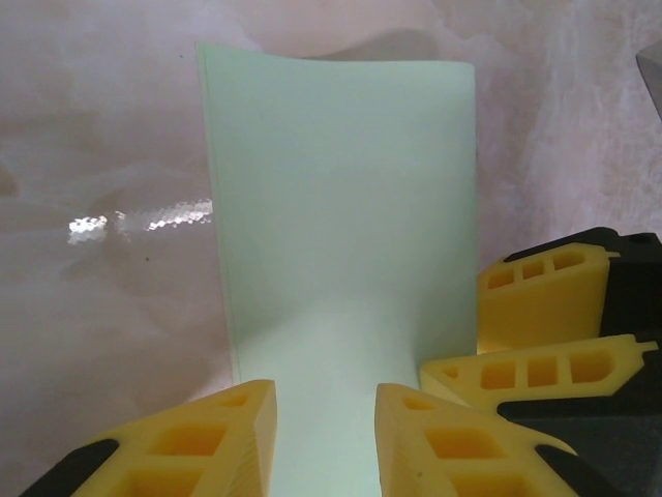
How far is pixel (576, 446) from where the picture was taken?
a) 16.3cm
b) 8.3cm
b)
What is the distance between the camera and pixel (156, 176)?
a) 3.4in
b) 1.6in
a)
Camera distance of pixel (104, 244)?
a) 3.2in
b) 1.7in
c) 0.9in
a)
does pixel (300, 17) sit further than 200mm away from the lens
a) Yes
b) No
b)
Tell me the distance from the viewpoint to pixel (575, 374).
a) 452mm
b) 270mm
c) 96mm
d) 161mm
c)
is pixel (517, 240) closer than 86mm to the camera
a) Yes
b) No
b)
